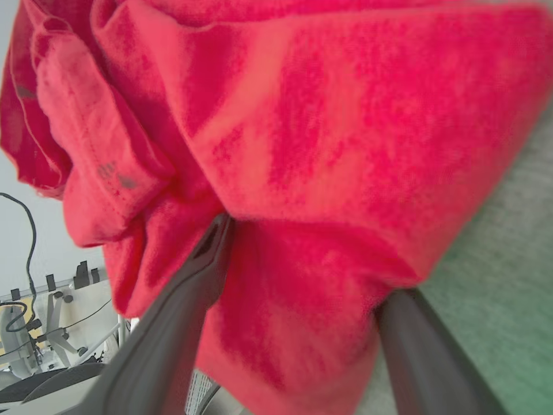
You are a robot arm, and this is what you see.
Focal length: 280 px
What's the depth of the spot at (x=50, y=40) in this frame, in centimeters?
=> 10.4
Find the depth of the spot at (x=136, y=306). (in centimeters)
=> 11.3
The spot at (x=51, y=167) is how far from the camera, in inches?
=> 5.1
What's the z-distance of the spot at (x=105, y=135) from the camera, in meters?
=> 0.099
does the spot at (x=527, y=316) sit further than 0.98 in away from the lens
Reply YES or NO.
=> YES
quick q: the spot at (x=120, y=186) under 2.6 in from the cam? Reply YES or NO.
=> NO
